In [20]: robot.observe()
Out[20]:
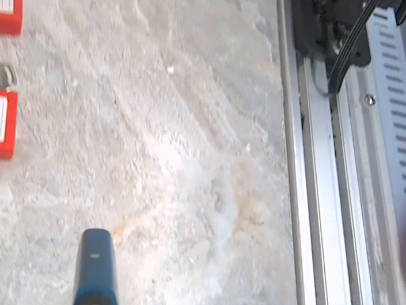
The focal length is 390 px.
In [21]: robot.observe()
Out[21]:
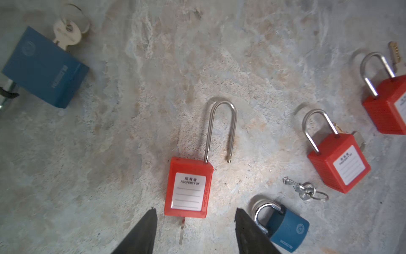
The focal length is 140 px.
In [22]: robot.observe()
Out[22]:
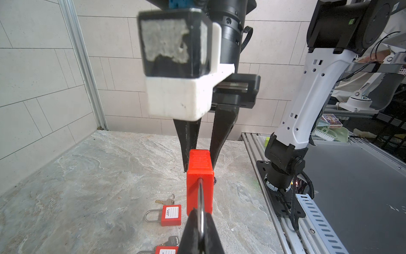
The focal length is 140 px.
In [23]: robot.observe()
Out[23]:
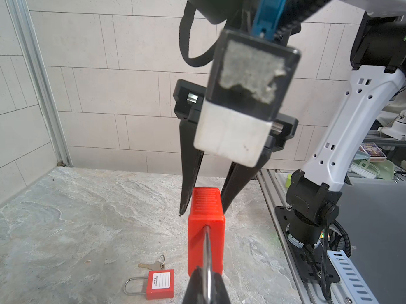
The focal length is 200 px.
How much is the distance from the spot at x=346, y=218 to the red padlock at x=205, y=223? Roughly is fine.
57 cm
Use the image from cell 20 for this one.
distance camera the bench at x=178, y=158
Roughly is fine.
29 cm
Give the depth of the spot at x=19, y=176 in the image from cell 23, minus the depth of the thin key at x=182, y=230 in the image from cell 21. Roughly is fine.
44 cm
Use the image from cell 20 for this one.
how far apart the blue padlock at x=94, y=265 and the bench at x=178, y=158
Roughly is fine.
19 cm
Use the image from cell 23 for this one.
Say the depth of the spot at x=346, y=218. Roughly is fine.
51 cm
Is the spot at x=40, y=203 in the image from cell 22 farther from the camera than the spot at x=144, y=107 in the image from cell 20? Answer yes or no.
Yes
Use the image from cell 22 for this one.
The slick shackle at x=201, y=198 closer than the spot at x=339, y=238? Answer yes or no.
Yes
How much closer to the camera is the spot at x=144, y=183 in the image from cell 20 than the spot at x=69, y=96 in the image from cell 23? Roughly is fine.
39 cm
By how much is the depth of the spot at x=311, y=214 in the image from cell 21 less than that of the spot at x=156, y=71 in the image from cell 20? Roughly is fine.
14 cm
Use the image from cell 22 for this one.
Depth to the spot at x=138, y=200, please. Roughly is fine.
38 cm
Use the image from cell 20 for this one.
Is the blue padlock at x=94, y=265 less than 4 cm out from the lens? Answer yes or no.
No
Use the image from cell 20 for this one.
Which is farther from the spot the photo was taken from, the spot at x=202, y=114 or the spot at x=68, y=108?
The spot at x=202, y=114
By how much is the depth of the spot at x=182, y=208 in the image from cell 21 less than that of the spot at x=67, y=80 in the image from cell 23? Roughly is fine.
52 cm
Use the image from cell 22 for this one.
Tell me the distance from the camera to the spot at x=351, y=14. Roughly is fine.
26 cm
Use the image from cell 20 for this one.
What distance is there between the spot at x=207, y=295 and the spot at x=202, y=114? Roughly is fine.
12 cm
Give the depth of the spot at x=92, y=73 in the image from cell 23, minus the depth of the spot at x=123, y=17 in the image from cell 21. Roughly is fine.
52 cm
